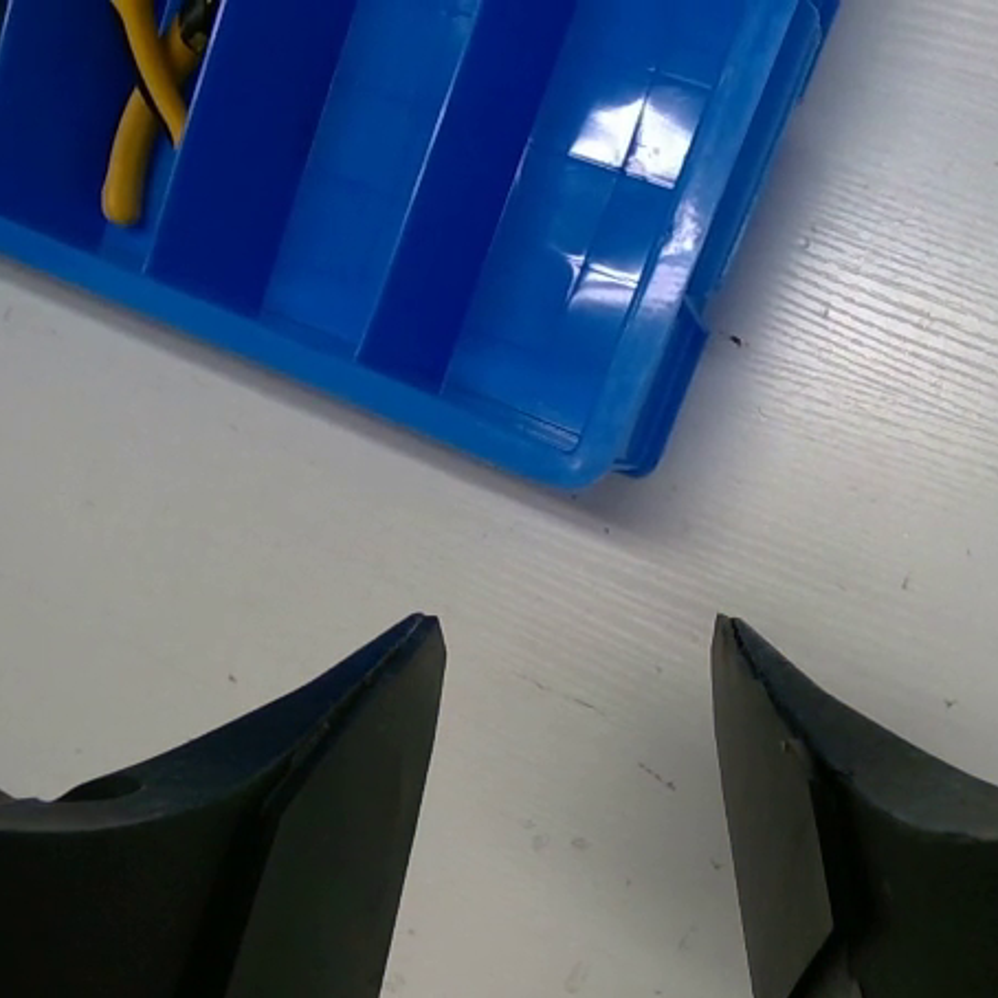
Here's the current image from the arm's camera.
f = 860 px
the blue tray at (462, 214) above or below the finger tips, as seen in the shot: above
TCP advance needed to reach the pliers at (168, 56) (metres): 0.259
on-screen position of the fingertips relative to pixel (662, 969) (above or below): above
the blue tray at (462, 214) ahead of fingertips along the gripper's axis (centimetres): 18.1
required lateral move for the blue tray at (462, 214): left
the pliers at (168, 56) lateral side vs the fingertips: left
